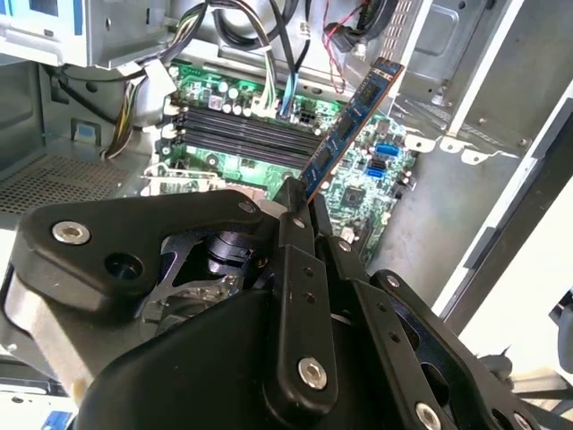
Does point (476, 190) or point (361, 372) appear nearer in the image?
point (361, 372)

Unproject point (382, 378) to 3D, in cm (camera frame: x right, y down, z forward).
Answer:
(2.0, 3.3, 7.1)

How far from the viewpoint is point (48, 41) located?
0.158 m

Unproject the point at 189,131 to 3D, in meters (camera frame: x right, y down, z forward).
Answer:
(-0.087, -0.075, 0.320)

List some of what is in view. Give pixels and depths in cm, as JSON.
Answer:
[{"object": "ram", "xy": [353, 117], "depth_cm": 14.4}]

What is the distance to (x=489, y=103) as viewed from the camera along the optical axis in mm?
266

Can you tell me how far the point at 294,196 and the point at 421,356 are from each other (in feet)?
0.244

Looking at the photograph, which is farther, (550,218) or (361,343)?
(550,218)

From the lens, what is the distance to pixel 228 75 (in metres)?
0.311

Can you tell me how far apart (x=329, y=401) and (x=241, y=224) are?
6.0 centimetres

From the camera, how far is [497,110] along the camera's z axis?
257mm

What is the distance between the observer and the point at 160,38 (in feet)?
0.874

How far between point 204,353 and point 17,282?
40 mm

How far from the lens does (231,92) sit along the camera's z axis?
0.303 meters

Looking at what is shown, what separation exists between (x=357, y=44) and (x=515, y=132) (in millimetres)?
123

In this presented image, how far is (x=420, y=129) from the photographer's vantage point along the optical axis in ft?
0.658

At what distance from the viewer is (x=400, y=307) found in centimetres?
10.7

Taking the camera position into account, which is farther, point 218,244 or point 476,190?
point 476,190
